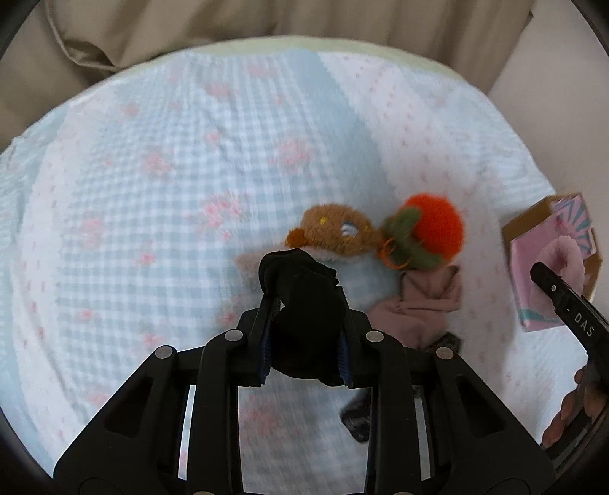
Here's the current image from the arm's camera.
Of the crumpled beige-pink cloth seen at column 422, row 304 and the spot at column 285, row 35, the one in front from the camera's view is the crumpled beige-pink cloth seen at column 422, row 304.
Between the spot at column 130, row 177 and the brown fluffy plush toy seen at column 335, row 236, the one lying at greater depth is the spot at column 130, row 177.
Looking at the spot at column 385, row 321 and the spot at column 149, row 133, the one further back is the spot at column 149, row 133.
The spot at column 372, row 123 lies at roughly 0.301 m from the camera.
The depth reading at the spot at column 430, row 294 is 0.199 m.
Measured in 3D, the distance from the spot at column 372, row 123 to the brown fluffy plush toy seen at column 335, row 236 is 0.211 m.
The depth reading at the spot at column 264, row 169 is 0.248 m.
